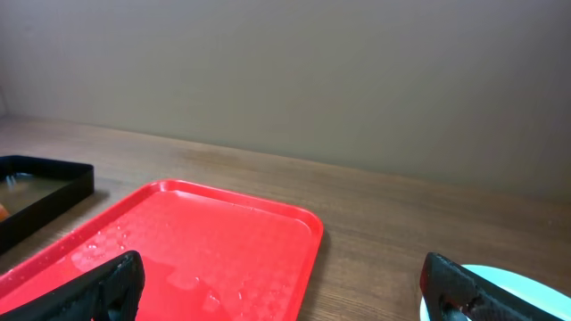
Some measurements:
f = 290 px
* **the spot at pixel (32, 199) range from camera:** 17 inches
* **sensor-to-spot at pixel (58, 43) distance:** 28 inches
* **the spot at pixel (379, 189) z-depth:** 21 inches
* **farther from camera (the spot at pixel (210, 242) vs the spot at pixel (469, 28)):** the spot at pixel (469, 28)
* **the spot at pixel (312, 51) observed depth:** 22 inches
* **depth reading for the spot at pixel (260, 134):** 26 inches
* **estimated 3D distance, the spot at pixel (32, 199) to the spot at pixel (379, 189):** 23 inches
